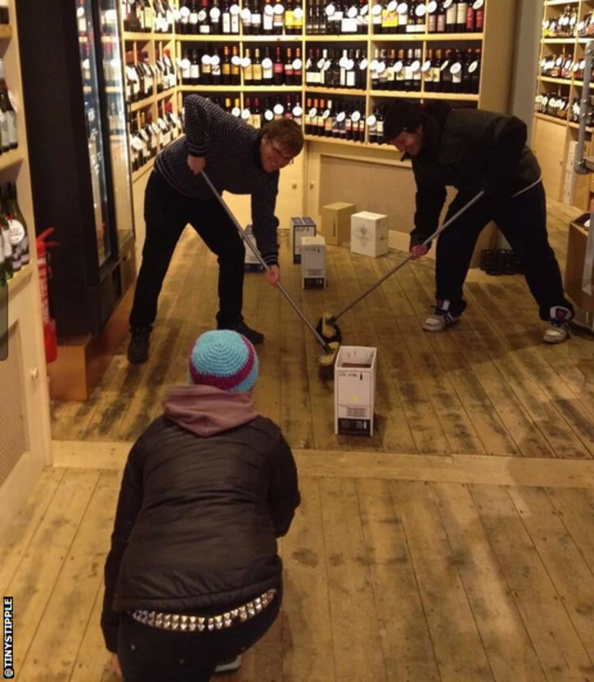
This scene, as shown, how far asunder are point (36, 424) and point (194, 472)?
170cm

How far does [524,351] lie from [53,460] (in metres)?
2.68

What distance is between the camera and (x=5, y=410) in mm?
2893

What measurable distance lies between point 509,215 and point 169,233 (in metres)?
1.91

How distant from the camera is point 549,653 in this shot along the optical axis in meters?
2.31

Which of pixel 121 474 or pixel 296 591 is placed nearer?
pixel 296 591

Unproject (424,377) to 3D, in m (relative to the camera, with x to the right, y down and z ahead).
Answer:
(0.67, 0.19, 4.34)

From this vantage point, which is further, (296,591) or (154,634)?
(296,591)

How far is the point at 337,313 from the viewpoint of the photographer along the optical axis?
17.7 ft

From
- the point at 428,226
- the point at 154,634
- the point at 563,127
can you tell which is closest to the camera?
the point at 154,634

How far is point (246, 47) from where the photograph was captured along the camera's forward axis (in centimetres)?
755

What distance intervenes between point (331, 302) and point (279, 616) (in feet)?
11.2

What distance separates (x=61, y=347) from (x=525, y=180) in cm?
266

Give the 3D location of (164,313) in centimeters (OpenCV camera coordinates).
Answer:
(-86, -18, 539)

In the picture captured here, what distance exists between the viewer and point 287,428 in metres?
3.72

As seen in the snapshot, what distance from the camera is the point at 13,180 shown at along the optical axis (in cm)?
293

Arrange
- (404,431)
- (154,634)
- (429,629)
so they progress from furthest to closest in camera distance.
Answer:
(404,431) > (429,629) > (154,634)

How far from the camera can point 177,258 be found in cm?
685

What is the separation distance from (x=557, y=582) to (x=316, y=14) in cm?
580

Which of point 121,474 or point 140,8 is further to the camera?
point 140,8

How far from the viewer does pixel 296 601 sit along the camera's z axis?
2516mm

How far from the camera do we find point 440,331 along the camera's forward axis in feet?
16.5

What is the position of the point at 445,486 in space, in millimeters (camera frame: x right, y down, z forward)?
(573, 564, 3215)
